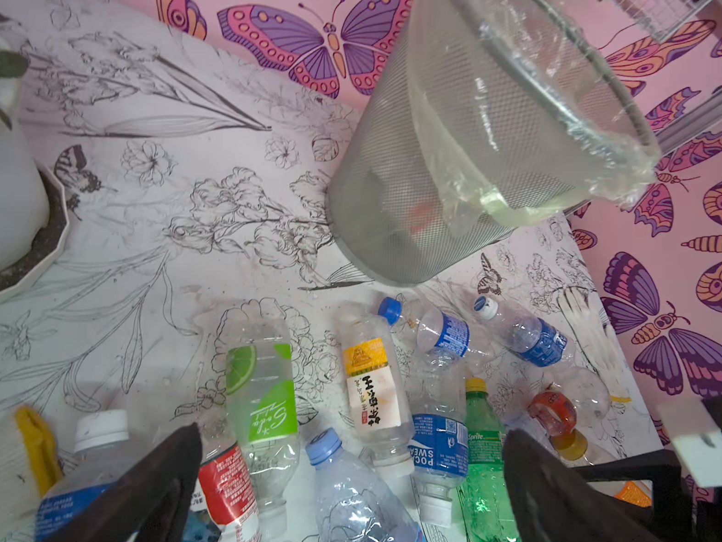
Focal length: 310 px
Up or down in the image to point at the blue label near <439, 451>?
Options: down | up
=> down
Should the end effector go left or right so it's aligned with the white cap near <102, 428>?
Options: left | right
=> left
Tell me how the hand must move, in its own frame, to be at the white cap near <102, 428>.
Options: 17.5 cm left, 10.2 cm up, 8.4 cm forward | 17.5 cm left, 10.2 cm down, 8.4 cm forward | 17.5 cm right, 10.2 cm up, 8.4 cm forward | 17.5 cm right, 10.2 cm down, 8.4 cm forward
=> 17.5 cm left, 10.2 cm down, 8.4 cm forward
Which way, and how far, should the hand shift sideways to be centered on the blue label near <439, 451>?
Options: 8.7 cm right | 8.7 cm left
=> 8.7 cm right
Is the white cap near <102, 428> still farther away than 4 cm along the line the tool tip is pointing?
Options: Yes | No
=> Yes
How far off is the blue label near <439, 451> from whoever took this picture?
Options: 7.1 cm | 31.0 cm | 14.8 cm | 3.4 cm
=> 31.0 cm
